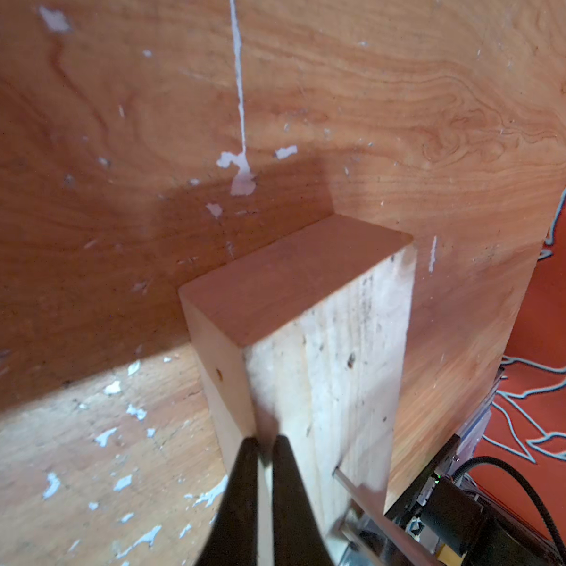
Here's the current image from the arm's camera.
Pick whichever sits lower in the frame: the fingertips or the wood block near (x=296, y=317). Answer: The fingertips.
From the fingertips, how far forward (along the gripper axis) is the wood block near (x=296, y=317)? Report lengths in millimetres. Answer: 8 millimeters.
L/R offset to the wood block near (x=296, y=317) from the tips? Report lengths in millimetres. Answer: 8 millimeters to the right.
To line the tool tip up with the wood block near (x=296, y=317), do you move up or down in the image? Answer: Up.
